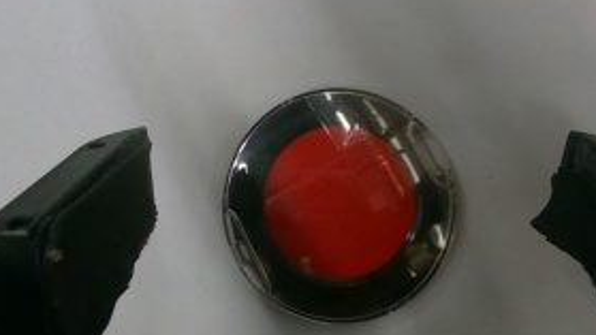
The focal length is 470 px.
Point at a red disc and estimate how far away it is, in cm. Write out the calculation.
Position in the image: (340, 201)
Edge pixels: (285, 148), (392, 255)
Apparent size = sqrt((392 - 285)**2 + (255 - 148)**2) = 151 px
Physical size ~ 4.0 cm
Distance = focal length * physical size / apparent size = 470 * 4.0 / 151 = 12.5 cm
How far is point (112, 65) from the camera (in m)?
0.137
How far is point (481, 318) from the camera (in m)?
0.127
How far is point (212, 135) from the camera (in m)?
0.134
